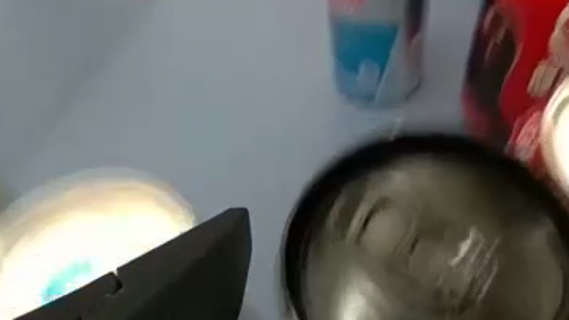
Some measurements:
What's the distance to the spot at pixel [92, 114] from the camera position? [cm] 33.0 cm
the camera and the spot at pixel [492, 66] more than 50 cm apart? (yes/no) No
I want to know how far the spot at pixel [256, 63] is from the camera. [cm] 33.3 cm
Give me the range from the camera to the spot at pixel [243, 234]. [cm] 10.4 cm
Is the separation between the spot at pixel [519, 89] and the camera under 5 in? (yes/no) No
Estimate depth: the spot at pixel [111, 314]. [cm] 6.6 cm
